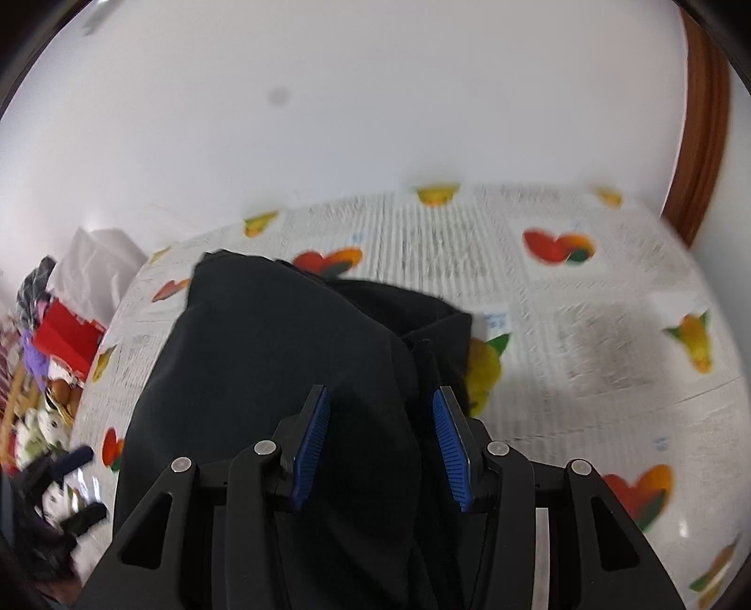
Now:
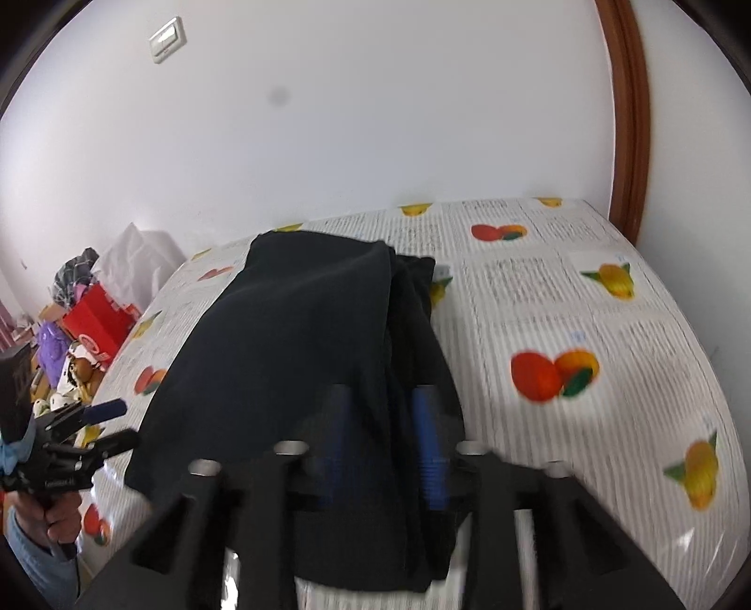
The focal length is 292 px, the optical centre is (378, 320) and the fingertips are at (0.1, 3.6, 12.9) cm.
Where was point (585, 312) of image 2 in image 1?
[669, 401]
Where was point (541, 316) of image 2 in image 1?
[624, 412]
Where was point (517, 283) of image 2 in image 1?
[597, 350]
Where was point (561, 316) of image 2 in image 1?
[645, 410]
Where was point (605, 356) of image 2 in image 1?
[684, 468]
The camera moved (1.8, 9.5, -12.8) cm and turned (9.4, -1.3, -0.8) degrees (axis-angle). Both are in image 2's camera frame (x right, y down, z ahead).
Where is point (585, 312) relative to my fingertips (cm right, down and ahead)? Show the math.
In image 1: (669, 401)
Lens distortion: too large to triangulate
Depth: about 24.3 cm
Right of the camera: about 21.1 cm
Down from the camera: about -0.8 cm
Offset = (right, down, depth) - fingertips = (21.1, -0.8, 24.3) - (0.1, 3.6, 12.9) = (21.0, -4.4, 11.4) cm
Would the fingertips close on that exact spot? no
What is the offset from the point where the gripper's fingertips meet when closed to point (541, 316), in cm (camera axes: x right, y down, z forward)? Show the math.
In image 1: (624, 412)
Lens distortion: too large to triangulate
Depth: about 25.5 cm
Right of the camera: about 16.0 cm
Down from the camera: about -0.4 cm
Offset = (right, down, depth) - fingertips = (16.0, -0.4, 25.5) - (0.1, 3.6, 12.9) = (15.9, -4.0, 12.6) cm
Would the fingertips close on that exact spot? no
